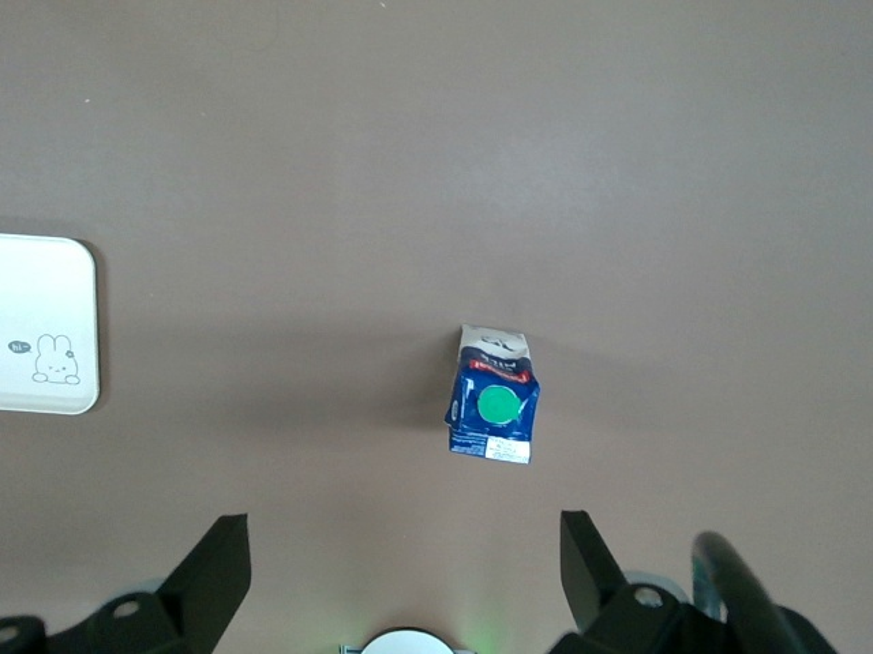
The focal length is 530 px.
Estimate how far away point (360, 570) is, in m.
0.694
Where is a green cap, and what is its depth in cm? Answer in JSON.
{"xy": [498, 402], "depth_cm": 44.9}
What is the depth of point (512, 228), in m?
0.618
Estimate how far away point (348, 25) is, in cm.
58.6
